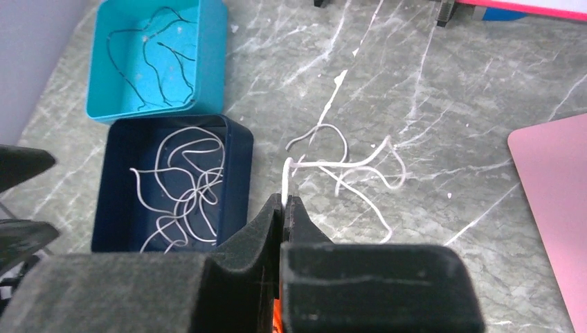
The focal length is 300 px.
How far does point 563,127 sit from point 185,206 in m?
0.43

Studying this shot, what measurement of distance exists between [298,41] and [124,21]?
0.964ft

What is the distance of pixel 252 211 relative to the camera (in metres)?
0.37

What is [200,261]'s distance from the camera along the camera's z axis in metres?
0.03

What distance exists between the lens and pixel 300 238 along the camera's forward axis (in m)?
0.09

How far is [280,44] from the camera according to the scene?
1.299 ft

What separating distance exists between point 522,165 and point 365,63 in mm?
194

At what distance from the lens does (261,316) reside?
6.2 centimetres

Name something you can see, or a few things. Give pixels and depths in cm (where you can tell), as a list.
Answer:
- teal tray [211,63]: 38.7 cm
- dark blue tray [239,166]: 35.2 cm
- loose white cable [346,166]

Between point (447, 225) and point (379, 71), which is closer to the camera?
point (447, 225)

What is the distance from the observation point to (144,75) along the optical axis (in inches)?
18.16

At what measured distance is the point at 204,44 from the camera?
1.228 feet

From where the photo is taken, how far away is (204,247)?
0.38 m

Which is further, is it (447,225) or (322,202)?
(322,202)

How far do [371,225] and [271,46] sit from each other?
261 mm

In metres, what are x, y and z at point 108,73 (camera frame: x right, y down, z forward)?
(-0.285, -0.136, 0.446)

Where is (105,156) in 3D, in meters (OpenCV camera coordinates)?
(-0.250, -0.011, 0.385)

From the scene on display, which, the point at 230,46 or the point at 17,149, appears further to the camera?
the point at 230,46
